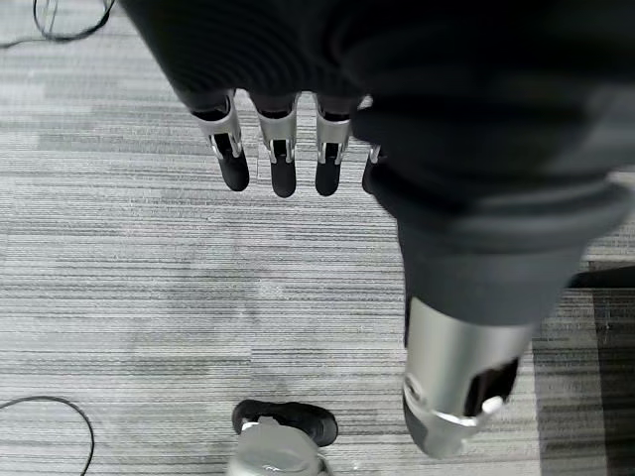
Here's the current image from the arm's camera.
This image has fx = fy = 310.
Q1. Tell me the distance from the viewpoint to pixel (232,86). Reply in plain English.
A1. The camera sees pixel (232,86) at a depth of 8.5 cm.

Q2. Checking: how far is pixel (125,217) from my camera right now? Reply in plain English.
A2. From the lens, pixel (125,217) is about 60.0 cm away.

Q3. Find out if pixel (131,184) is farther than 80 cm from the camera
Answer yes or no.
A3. no

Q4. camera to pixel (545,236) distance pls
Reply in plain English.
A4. The camera sees pixel (545,236) at a depth of 6.2 cm.

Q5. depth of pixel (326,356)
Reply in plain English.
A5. In this image, the depth of pixel (326,356) is roughly 58.5 cm.

